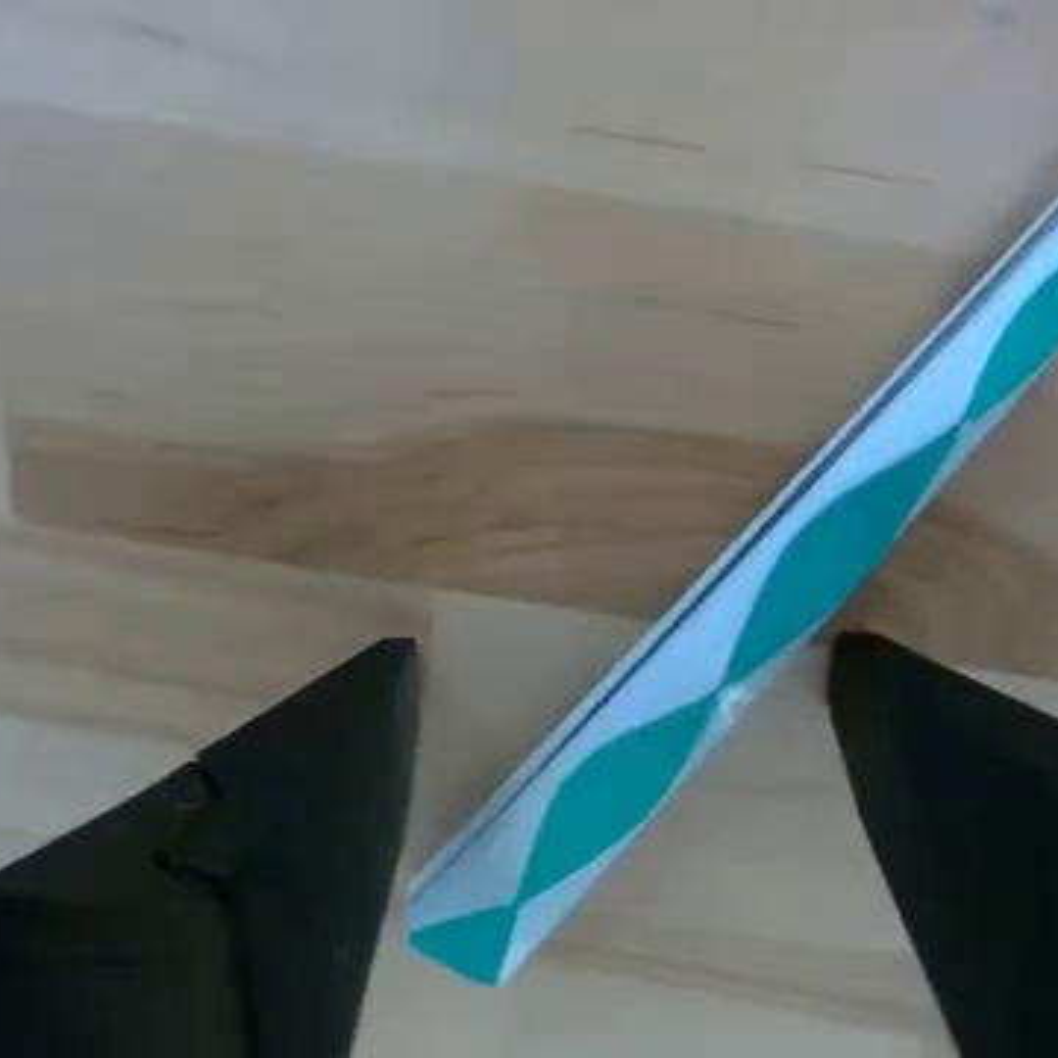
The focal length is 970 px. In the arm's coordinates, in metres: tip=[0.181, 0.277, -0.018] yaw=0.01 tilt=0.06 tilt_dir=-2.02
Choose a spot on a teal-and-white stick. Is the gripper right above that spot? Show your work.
Teal-and-white stick: pixel (862, 545)
Spot straight below the gripper: (651, 686)
Gap right in the image ~ 0.016 m
Gap up in the image ~ 0.027 m
Image right, in the arm's axes = (cos(yaw), sin(yaw)) = (cos(0.01), sin(0.01)) = (1.000, 0.010)
Image up, in the arm's axes = (-sin(yaw), cos(yaw)) = (-0.010, 1.000)
Move = gap right * image right + gap up * image up = 0.016 * (1.000, 0.010) + 0.027 * (-0.010, 1.000) = (0.016, 0.027) m
New position = tip + move = (0.181, 0.277) + (0.016, 0.027) = (0.197, 0.304) m
Length of the move = sqrt(0.016**2 + 0.027**2) = 0.031 m
Lined up (within 0.02 m)? 0.031 >= 0.02, so no
